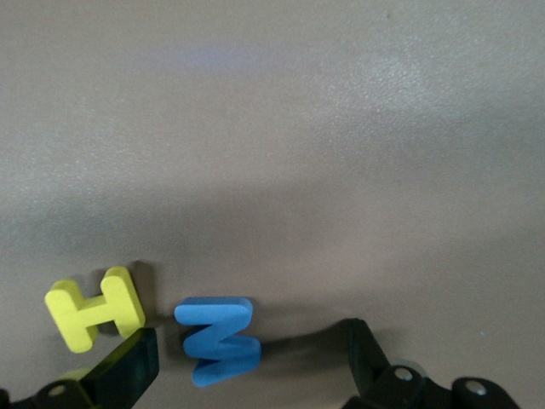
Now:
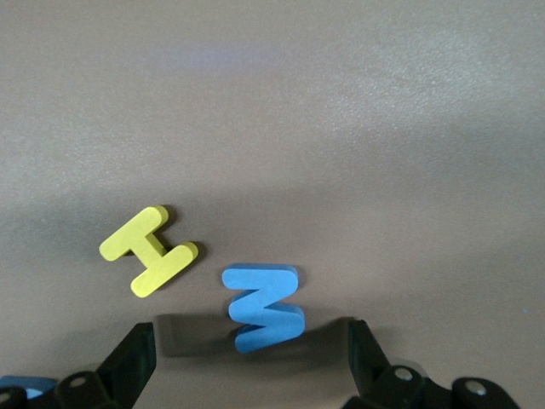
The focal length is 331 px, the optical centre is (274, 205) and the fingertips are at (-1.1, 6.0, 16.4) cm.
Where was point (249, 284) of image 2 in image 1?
[201, 319]
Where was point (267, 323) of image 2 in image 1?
[222, 357]
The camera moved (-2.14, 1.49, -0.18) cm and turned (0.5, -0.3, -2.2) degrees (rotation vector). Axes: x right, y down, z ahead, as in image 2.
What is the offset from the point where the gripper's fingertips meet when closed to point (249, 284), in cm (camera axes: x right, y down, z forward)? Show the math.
In image 1: (201, 319)
Lens distortion: small
With the camera's turn undone = (201, 319) rotated by (-0.5, 0.3, 2.2) degrees = (198, 319)
Disparity in x = 198 − 249 = -51 px
Pixels from centre = 198 − 274 = -76 px
Depth = (focal length × move right − pixels from centre × move ahead) / disparity = (331 × (-2.14) − (-76) × (-0.18)) / (-51) = (-708.34 − 13.68) / (-51) = -722.02 / (-51) = 14.2 cm
Right of the camera = (x − centre x) × depth / focal length = (249 − 274) × 14.2 / 331 = -1.1 cm
Down from the camera = (y − centre y) × depth / focal length = (284 − 205) × 14.2 / 331 = 3.4 cm
Offset = (right, down, depth) − fingertips = (-1.1, 3.4, 14.2) − (-1.1, 6.0, 16.4) = (0.0, -2.6, -2.2) cm
Between the fingers? no
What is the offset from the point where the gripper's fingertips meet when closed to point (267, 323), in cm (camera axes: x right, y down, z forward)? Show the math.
In image 1: (222, 357)
Lens distortion: small
With the camera's turn undone = (222, 357) rotated by (-0.5, 0.3, 2.2) degrees = (218, 358)
Disparity in x = 218 − 267 = -49 px
Pixels from centre = 218 − 274 = -56 px
Depth = (focal length × move right − pixels from centre × move ahead) / disparity = (331 × (-2.14) − (-56) × (-0.18)) / (-49) = (-708.34 − 10.08) / (-49) = -718.42 / (-49) = 14.7 cm
Right of the camera = (x − centre x) × depth / focal length = (267 − 274) × 14.7 / 331 = -0.3 cm
Down from the camera = (y − centre y) × depth / focal length = (323 − 205) × 14.7 / 331 = 5.2 cm
Offset = (right, down, depth) − fingertips = (-0.3, 5.2, 14.7) − (-1.1, 6.0, 16.4) = (0.8, -0.8, -1.7) cm
Between the fingers? yes
